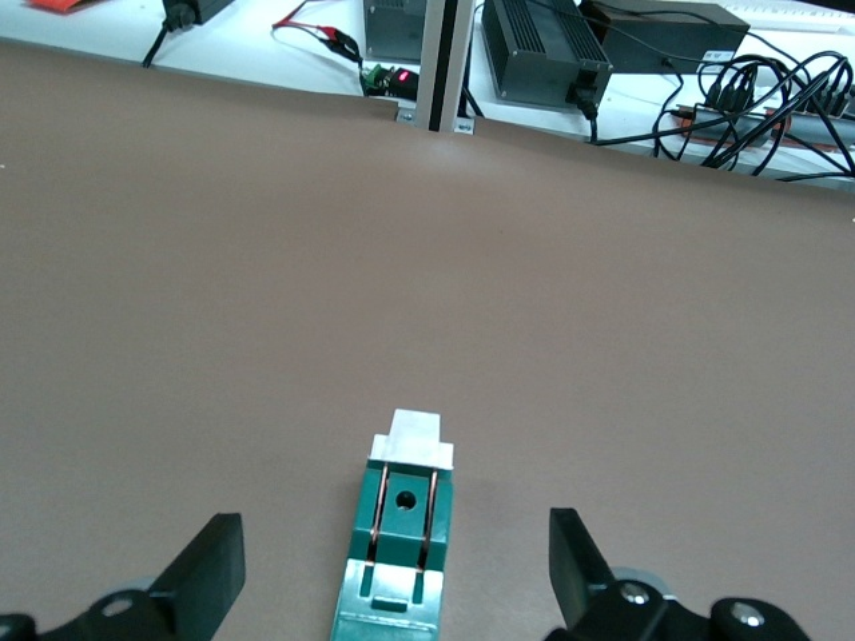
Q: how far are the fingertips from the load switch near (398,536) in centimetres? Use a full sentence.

The distance from the fingertips to the load switch near (398,536) is 5.5cm.

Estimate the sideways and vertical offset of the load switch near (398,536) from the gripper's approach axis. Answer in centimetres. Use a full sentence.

To line the gripper up with the load switch near (398,536) in its own frame, it should move 0.3cm to the left and 2.9cm down.

